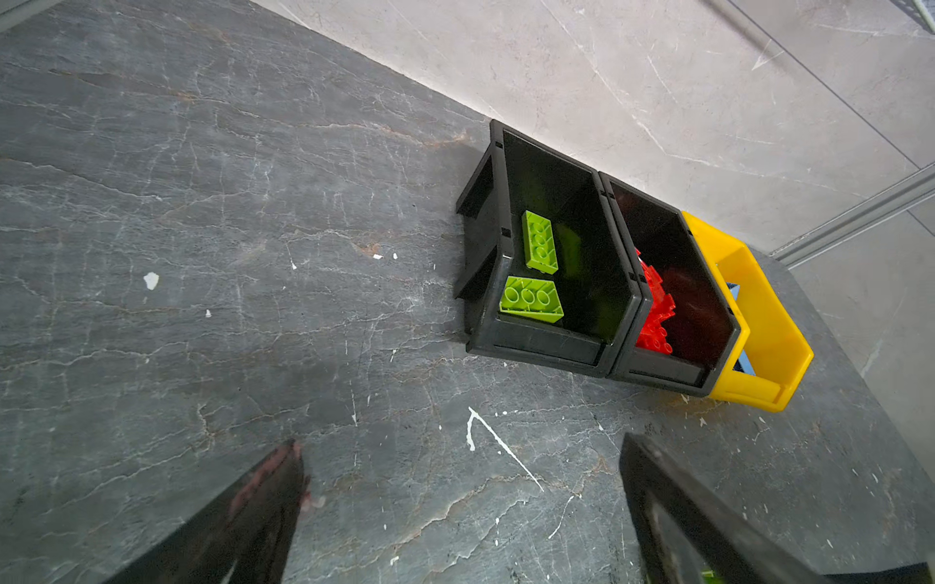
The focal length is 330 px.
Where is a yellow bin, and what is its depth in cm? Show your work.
Location: (780, 354)
Edges: (742, 242), (766, 410)
Span in pixels = √((766 - 742)² + (410 - 242)²) = 170 px
Actual span ≈ 18.4 cm
Depth = focal length × actual span / span in pixels = 330 × 18.4 / 170 = 35.7 cm
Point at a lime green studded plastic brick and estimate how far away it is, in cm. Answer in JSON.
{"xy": [537, 226], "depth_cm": 34.5}
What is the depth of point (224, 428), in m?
0.164
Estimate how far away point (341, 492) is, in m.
0.171
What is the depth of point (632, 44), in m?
0.420
